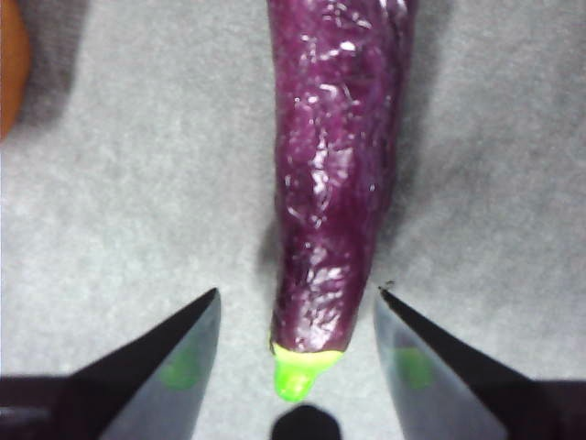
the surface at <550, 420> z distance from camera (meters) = 0.056
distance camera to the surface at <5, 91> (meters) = 0.135
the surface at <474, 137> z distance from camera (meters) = 0.132
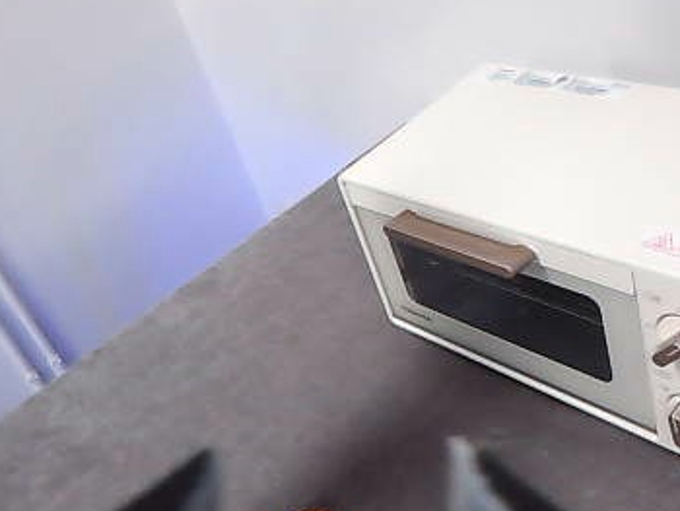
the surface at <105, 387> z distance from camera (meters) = 0.961
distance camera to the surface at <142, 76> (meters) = 1.610
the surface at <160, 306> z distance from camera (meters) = 1.058
